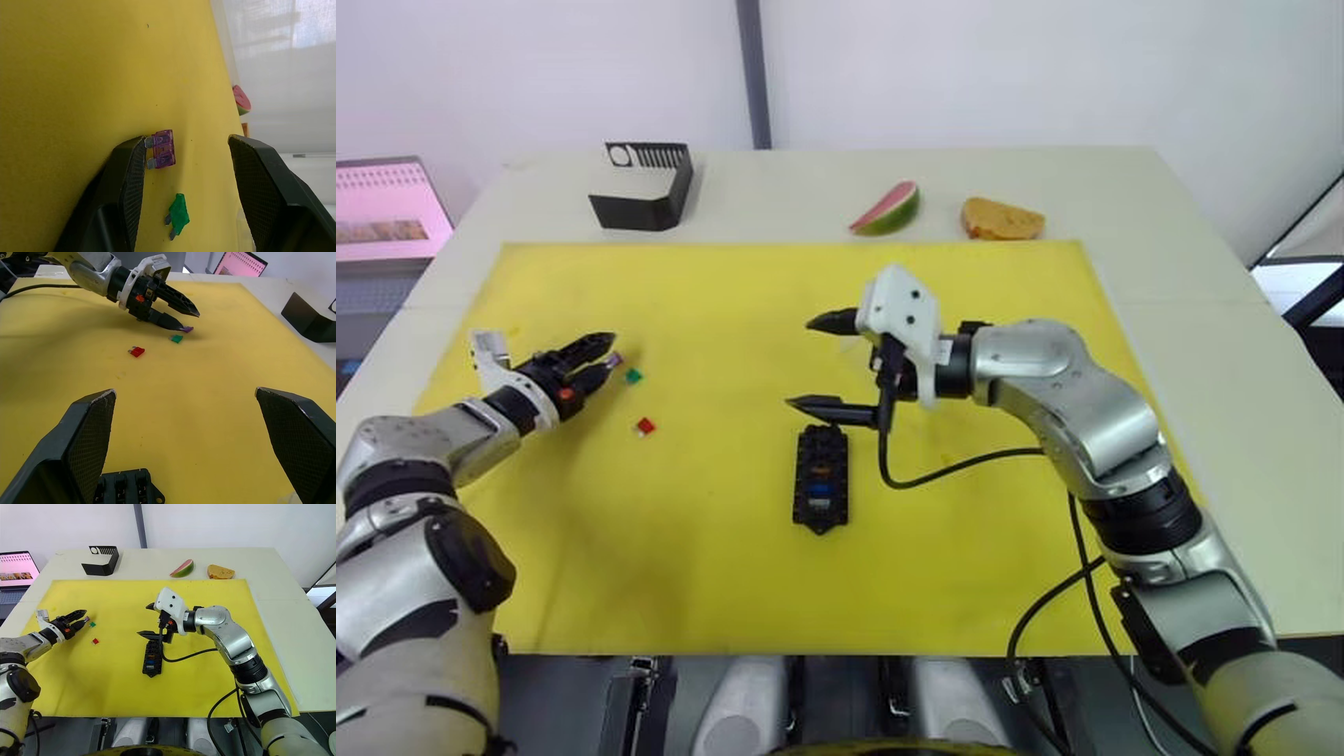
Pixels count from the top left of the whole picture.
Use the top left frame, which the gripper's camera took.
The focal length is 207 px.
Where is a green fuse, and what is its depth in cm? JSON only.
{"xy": [178, 215], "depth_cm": 11.2}
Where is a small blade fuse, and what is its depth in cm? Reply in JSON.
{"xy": [163, 148], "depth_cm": 9.9}
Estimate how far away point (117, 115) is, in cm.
8.7
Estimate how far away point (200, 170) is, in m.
0.154
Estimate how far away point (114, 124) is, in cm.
8.4
